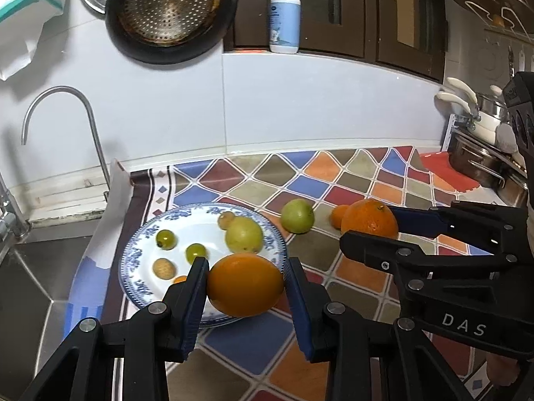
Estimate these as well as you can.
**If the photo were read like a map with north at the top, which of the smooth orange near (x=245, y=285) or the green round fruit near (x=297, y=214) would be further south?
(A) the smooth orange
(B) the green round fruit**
A

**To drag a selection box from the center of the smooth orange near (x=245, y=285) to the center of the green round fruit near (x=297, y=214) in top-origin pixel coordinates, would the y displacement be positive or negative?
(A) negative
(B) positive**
A

